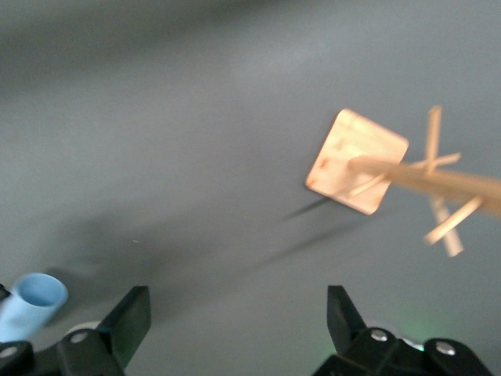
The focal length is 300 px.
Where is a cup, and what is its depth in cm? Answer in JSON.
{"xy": [31, 304], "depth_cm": 50.7}
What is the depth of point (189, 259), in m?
0.59
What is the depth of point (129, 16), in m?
0.50
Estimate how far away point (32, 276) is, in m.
0.53
